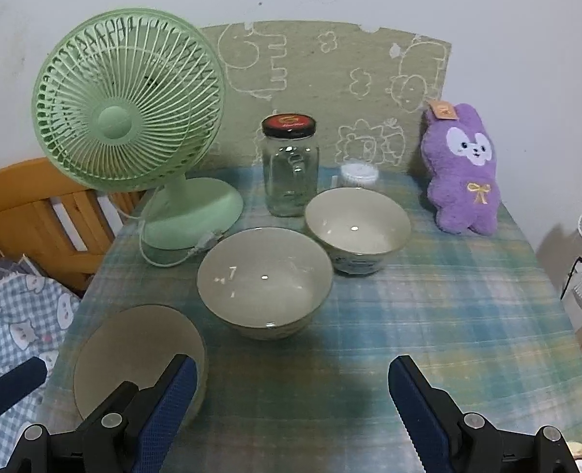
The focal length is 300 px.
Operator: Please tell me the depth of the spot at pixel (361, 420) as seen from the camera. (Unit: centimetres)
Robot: roughly 22.4 cm
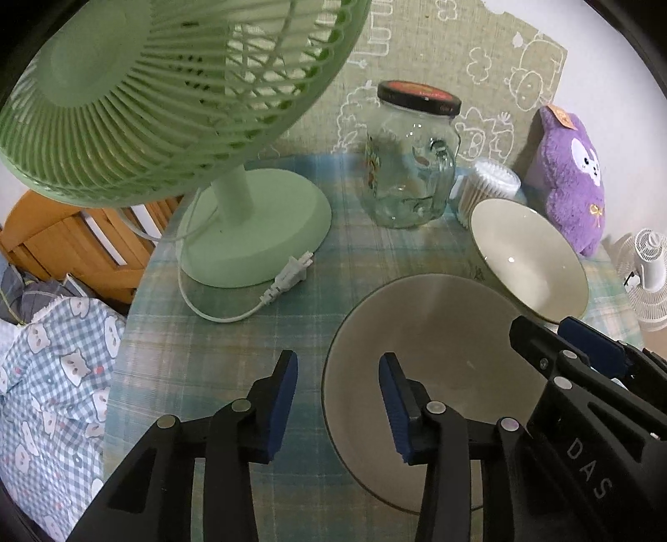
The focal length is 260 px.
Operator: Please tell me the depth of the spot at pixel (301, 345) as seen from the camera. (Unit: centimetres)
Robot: roughly 18.5 cm
